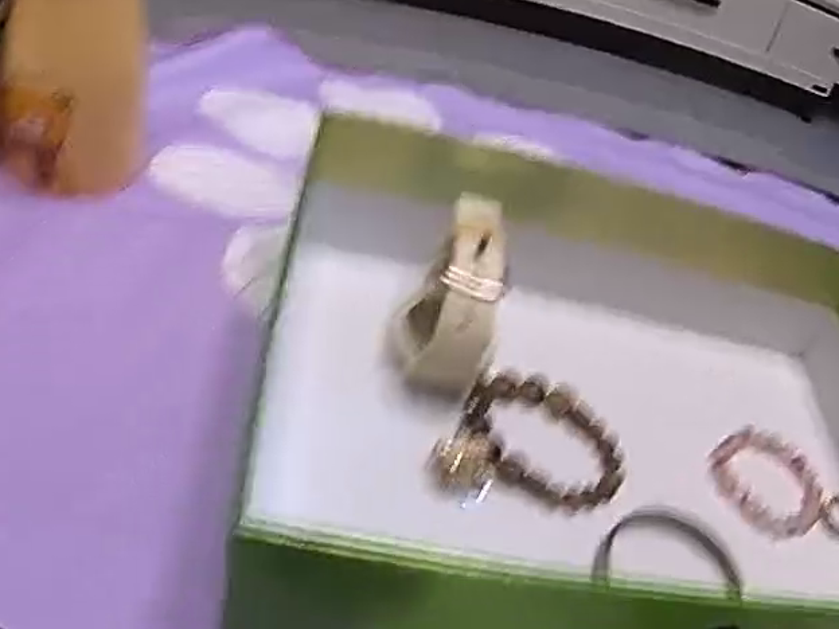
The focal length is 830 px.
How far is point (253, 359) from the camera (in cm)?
32.2
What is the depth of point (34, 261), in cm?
33.4
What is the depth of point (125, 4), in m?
0.321
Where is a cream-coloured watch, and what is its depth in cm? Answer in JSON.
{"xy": [445, 331], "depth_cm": 29.3}
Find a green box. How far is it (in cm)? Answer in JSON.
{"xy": [363, 604], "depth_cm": 20.5}
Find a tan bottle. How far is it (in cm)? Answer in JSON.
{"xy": [71, 46], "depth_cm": 31.8}
